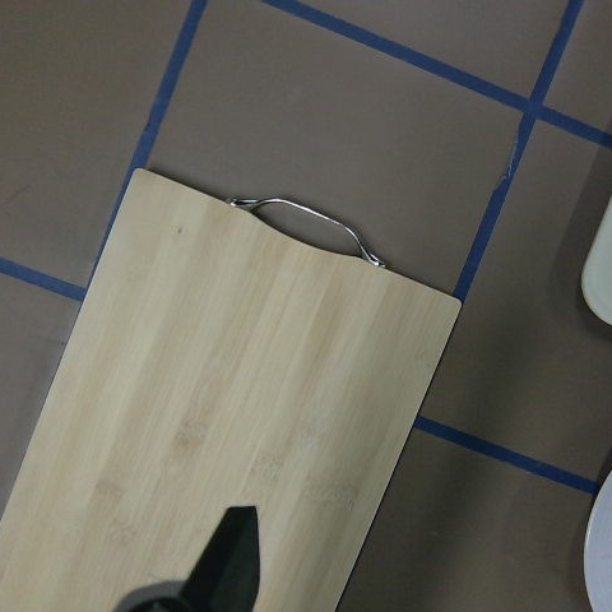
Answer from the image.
1. whats the distance to the light wooden cutting board near (x=246, y=366) from the gripper fingers
Measure in mm. Just the number.
276
